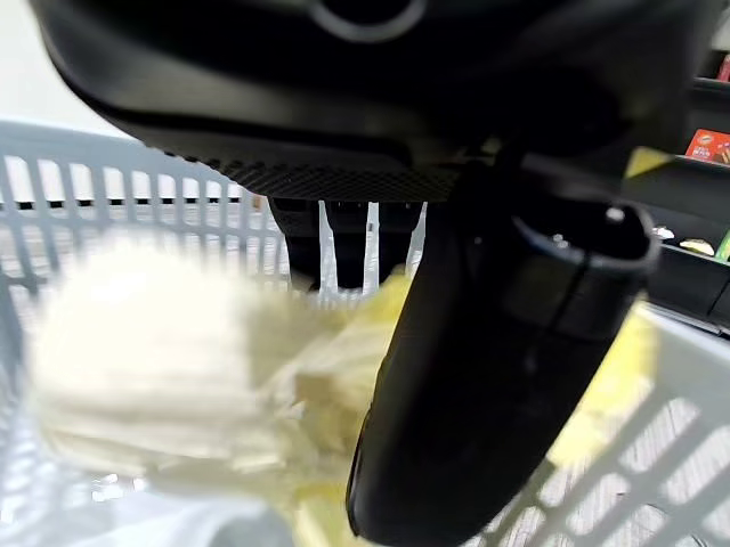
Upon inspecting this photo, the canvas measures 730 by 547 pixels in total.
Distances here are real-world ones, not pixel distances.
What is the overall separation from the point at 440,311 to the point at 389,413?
1.14 inches

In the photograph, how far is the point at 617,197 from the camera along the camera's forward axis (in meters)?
0.060

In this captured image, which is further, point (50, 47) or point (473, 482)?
point (473, 482)

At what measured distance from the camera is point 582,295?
52 millimetres

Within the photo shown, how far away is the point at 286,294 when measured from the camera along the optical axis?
13.7 cm

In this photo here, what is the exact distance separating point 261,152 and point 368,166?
0.065ft

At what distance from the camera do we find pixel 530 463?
0.224ft

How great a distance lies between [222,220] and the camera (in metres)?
0.246

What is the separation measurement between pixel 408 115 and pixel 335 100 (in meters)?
0.011

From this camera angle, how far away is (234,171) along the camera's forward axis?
0.242 ft

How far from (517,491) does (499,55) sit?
8.1 centimetres

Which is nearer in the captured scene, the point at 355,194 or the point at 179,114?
the point at 179,114

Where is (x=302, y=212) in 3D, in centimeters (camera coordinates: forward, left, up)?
(13.3, 3.1, 2.9)

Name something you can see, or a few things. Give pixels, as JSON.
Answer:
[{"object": "basket wall", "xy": [137, 194]}, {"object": "pale leaves", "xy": [148, 352]}]

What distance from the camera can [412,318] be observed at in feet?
0.237

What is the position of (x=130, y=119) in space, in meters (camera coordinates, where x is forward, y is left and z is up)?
(0.054, 0.040, 0.027)

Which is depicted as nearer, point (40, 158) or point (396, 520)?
point (396, 520)

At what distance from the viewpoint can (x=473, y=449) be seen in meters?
0.068
